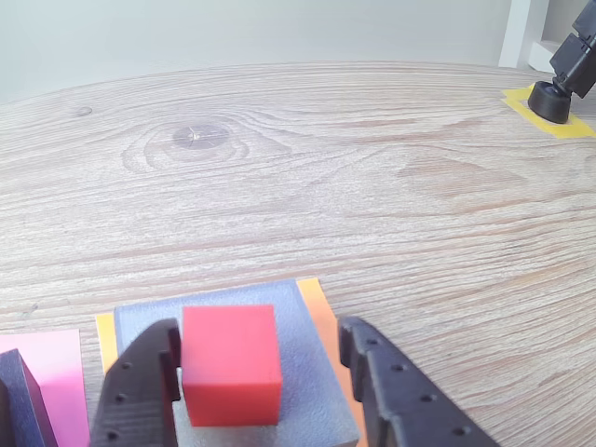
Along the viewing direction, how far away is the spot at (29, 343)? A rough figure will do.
167 millimeters
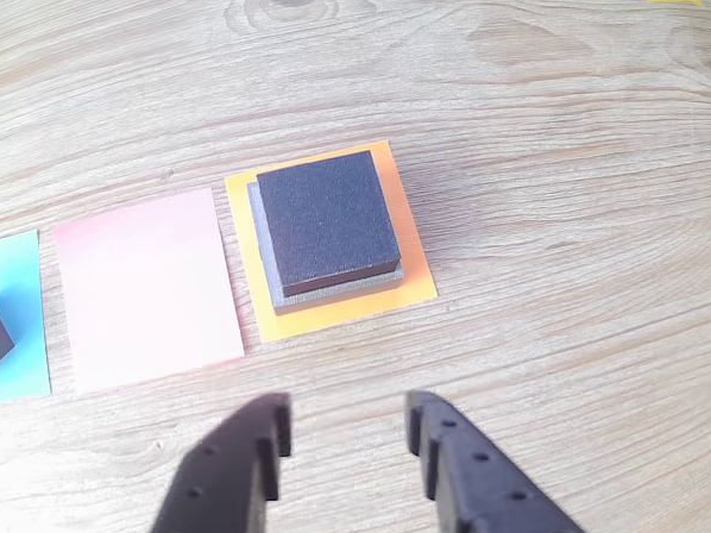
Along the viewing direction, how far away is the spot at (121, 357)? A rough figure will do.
266 millimeters
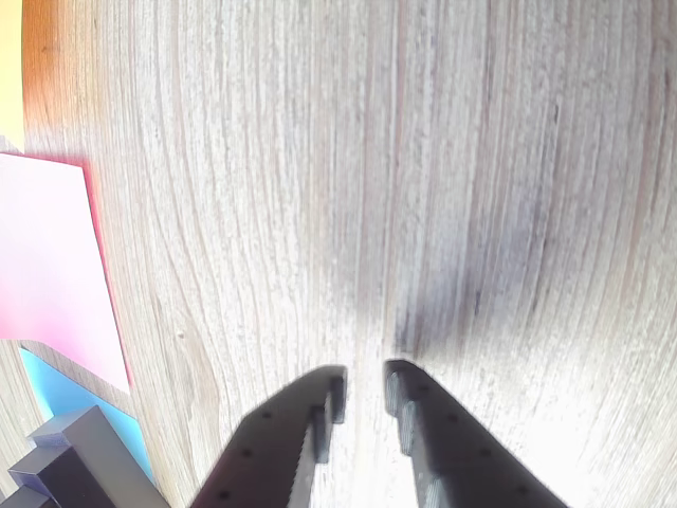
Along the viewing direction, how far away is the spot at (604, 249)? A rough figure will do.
79 millimeters
